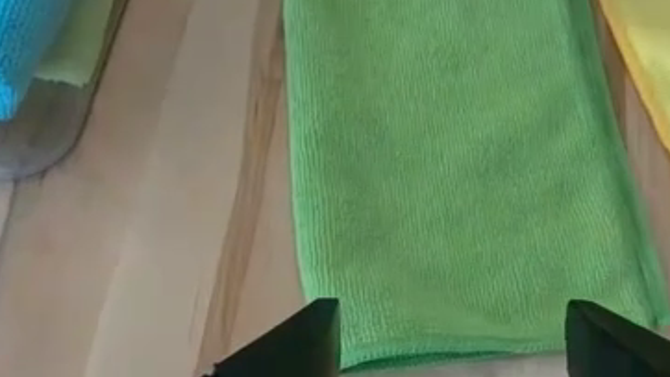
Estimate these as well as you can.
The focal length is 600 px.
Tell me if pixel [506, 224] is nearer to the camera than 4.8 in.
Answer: no
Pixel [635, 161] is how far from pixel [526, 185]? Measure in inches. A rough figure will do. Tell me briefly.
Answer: As the crow flies, pixel [526, 185] to pixel [635, 161] is 2 in.
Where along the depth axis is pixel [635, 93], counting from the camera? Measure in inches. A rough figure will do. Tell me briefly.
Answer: The depth at pixel [635, 93] is 11 in.
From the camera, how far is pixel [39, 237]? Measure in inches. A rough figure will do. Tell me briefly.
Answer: Pixel [39, 237] sits 11 in from the camera.
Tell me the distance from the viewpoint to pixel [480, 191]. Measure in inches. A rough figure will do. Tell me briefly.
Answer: The depth at pixel [480, 191] is 10 in.
